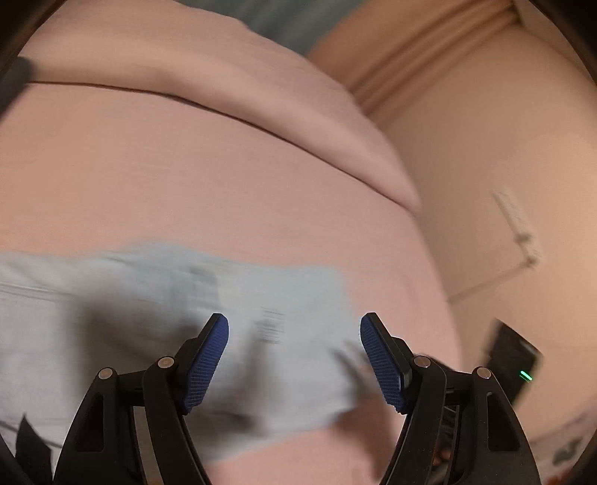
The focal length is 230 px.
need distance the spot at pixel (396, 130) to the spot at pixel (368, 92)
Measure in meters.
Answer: approximately 0.252 m
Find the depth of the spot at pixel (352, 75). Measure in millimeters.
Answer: approximately 870 mm
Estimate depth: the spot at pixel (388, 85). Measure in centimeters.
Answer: approximately 89.1 cm
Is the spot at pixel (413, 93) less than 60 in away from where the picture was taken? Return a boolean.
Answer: true
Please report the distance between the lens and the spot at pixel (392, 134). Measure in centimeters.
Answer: approximately 103.1 cm
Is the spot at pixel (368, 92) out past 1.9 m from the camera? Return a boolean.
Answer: false
